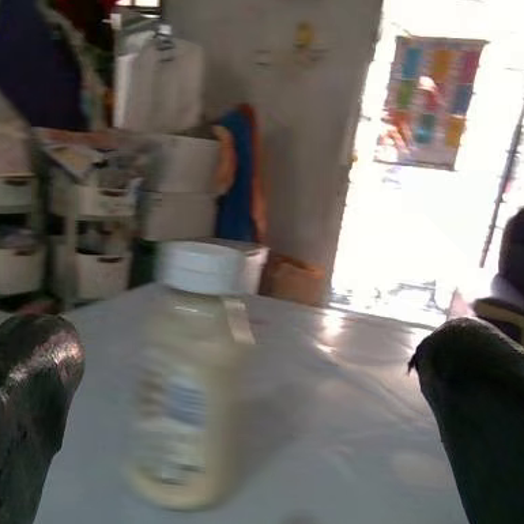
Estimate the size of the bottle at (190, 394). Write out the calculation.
True span ≈ 13.1 cm
Edges: (175, 508), (210, 245)
Span in pixels = √((210 - 175)² + (508 - 245)²) = 265 px
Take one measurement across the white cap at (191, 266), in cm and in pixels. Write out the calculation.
True span ≈ 3.8 cm
Edges: (160, 262), (240, 273)
Span in pixels = √((240 - 160)² + (273 - 262)²) = 81 px
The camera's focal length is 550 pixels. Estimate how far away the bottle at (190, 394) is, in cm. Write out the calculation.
Depth = focal length × true span / span in pixels = 550 × 13.1 / 265 = 27.2 cm
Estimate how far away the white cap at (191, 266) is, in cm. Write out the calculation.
Depth = focal length × true span / span in pixels = 550 × 3.8 / 81 = 25.8 cm
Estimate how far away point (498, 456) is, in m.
0.077
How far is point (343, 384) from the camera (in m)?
0.482
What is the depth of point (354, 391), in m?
0.471
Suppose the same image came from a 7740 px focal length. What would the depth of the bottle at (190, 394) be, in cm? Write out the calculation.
Depth = focal length × true span / span in pixels = 7740 × 13.1 / 265 = 382.6 cm
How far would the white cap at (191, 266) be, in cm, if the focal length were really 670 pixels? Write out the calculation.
Depth = focal length × true span / span in pixels = 670 × 3.8 / 81 = 31.4 cm
